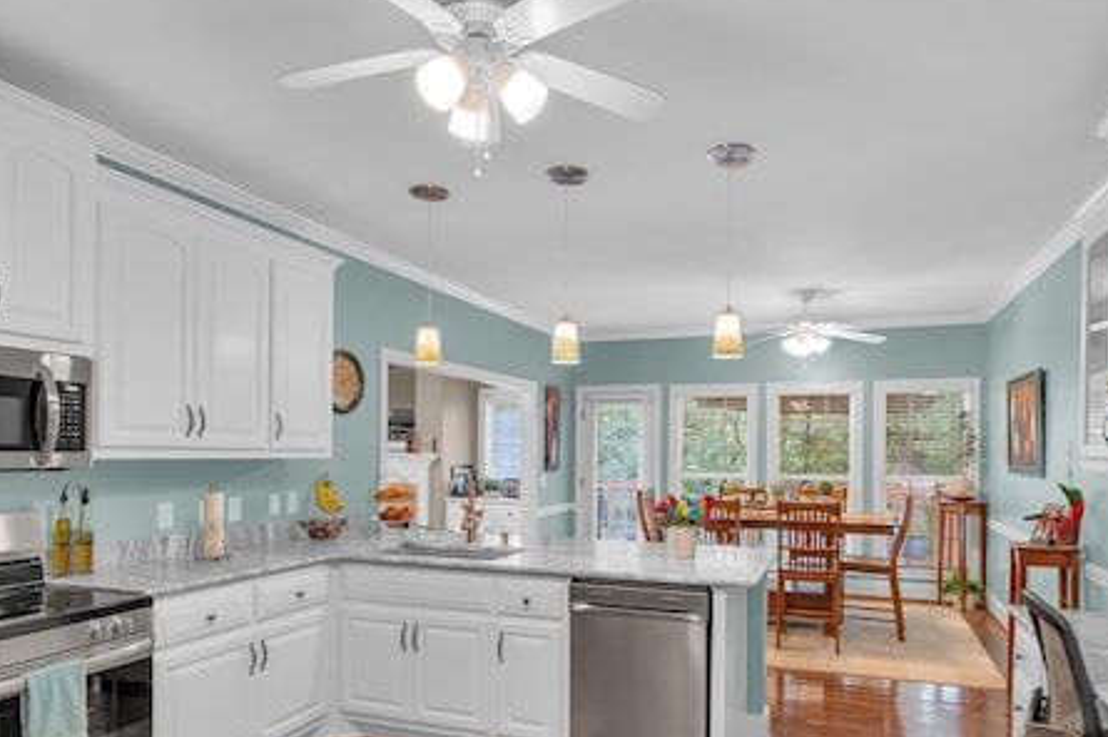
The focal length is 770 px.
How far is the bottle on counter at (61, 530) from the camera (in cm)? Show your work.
Edge pixels: (63, 487), (60, 576)
Real span ≈ 34.4 cm
Span in the image = √((63 - 60)² + (576 - 487)²) = 89 px
Distance = focal length × real span / span in the image = 770 × 34.4 / 89 = 297.6 cm
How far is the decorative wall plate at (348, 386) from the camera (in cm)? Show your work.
Edge pixels: (347, 349), (347, 414)
Real span ≈ 38.5 cm
Span in the image = 414 - 349 = 65 px
Distance = focal length × real span / span in the image = 770 × 38.5 / 65 = 456.1 cm
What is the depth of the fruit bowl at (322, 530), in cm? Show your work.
Edge pixels: (300, 526), (346, 523)
Real span ≈ 24.8 cm
Span in the image = √((346 - 300)² + (526 - 523)²) = 46 px
Distance = focal length × real span / span in the image = 770 × 24.8 / 46 = 415.1 cm
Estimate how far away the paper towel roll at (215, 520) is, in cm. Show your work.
Edge pixels: (213, 489), (213, 560)
Real span ≈ 31.9 cm
Span in the image = 560 - 489 = 71 px
Distance = focal length × real span / span in the image = 770 × 31.9 / 71 = 346.0 cm
